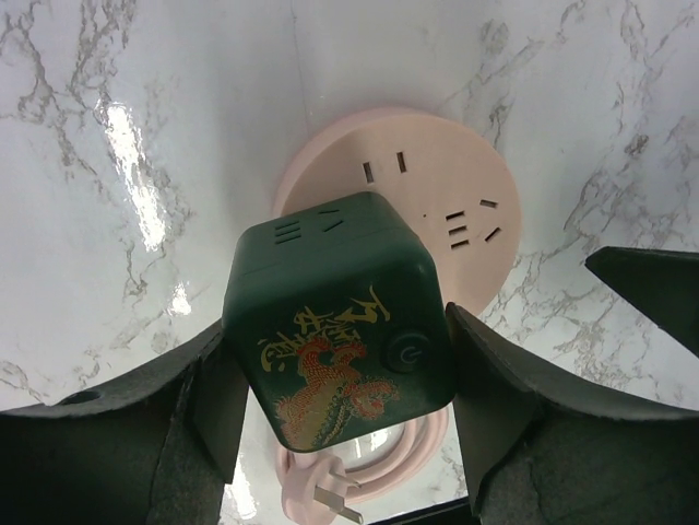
<question>With one ping from a sonar on the camera, would it pick up the echo off the socket after the one off the dark green cube plug?</question>
<answer>yes</answer>
<question>Which fits the blank to make this true, farther from or closer to: 'the dark green cube plug is ___ the camera than the socket'?</question>
<answer>closer to</answer>
